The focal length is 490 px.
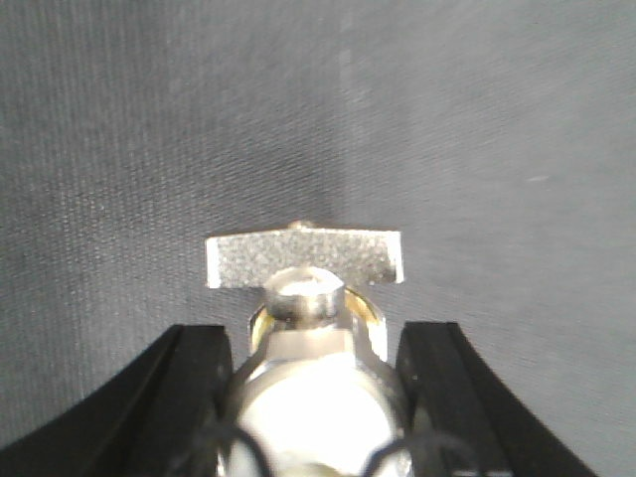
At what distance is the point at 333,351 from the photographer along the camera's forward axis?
9.5 cm

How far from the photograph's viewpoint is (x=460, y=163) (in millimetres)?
167

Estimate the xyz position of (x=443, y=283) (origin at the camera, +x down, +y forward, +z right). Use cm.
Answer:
(2.4, 17.6, 4.9)

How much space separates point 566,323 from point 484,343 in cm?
3.0

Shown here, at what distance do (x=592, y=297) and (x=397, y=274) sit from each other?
9.3cm

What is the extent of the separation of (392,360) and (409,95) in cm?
10.2

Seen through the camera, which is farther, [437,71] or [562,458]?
[437,71]

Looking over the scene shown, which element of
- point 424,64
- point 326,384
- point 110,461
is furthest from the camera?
point 424,64

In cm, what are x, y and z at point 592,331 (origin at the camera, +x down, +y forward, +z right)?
(4.1, 17.9, 10.4)

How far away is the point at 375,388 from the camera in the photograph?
0.092 m

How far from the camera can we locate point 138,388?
0.078m

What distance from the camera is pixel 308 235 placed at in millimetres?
129

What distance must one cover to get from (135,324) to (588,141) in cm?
16.8

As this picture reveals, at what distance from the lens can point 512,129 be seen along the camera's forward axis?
165mm

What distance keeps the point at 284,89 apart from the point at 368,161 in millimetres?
36

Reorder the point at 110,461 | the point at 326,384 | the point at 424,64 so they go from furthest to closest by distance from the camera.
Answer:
the point at 424,64
the point at 326,384
the point at 110,461

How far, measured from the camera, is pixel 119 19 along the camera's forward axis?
0.154 metres

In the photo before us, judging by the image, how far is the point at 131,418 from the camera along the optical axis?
7.3 centimetres

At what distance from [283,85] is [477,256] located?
0.295 feet

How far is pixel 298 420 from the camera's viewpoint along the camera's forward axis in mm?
88

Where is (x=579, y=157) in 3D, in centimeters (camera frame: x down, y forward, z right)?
(-2.0, 16.7, 9.2)

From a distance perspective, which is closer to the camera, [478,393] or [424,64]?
[478,393]

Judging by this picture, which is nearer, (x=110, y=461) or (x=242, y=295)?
(x=110, y=461)
